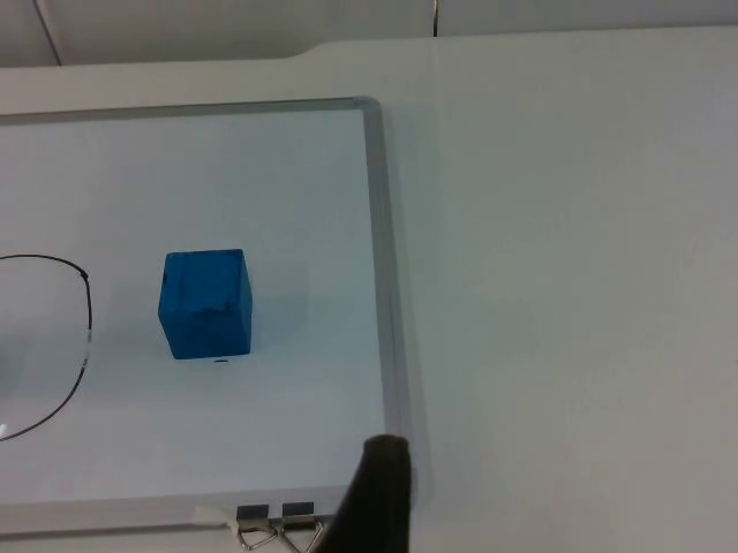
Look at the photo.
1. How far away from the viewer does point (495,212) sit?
In camera coordinates, point (495,212) has a depth of 542mm.
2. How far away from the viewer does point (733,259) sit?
In camera coordinates, point (733,259) has a depth of 502mm.
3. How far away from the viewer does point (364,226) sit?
In camera coordinates, point (364,226) has a depth of 530mm.
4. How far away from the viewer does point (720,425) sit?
In camera coordinates, point (720,425) has a depth of 417mm.
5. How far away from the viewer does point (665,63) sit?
In camera coordinates, point (665,63) has a depth of 665mm.
